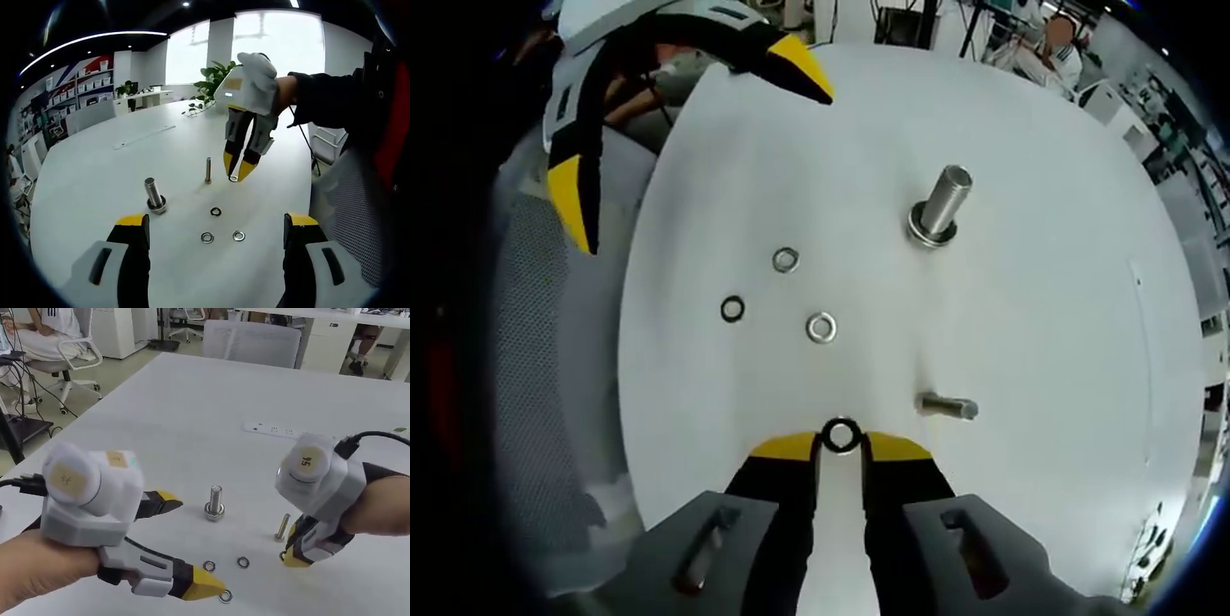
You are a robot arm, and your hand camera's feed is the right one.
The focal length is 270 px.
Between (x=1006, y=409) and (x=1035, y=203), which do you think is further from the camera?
(x=1035, y=203)

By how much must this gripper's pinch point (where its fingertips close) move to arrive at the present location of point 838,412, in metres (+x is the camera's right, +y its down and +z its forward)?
(0.001, -0.003, 0.030)

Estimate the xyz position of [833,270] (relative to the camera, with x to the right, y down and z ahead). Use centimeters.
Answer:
(0.2, -2.9, 17.9)

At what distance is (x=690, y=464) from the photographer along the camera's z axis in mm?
147

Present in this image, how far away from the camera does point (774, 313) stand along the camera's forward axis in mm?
172

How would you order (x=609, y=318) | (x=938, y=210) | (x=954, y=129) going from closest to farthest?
(x=938, y=210) < (x=609, y=318) < (x=954, y=129)

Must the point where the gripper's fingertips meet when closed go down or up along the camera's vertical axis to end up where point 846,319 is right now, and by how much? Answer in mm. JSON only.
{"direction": "up", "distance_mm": 59}

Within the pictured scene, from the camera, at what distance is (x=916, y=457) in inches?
3.15

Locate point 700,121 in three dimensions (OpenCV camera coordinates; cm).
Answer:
(-15.3, -22.6, 23.3)

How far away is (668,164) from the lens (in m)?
0.215

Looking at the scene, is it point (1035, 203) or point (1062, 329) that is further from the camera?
point (1035, 203)

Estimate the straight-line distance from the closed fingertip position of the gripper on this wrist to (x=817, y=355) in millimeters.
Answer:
54

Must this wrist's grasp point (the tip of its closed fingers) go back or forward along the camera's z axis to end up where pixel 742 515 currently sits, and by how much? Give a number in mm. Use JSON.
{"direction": "back", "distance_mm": 76}

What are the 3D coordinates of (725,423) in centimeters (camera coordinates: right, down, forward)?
(-6.7, 7.0, 15.4)

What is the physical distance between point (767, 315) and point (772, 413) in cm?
6.3

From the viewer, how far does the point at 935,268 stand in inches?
7.01

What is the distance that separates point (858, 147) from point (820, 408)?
0.700ft

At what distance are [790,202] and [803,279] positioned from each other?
66 mm

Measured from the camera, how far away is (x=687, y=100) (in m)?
0.254

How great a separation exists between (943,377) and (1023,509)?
0.140m

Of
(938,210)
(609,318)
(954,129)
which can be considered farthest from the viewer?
(954,129)

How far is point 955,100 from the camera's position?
239mm

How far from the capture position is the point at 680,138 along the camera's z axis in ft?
0.744

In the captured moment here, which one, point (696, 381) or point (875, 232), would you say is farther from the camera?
point (875, 232)

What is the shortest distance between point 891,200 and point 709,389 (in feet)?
0.619

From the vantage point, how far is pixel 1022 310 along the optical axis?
16.9 centimetres

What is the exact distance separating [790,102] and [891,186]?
0.551ft
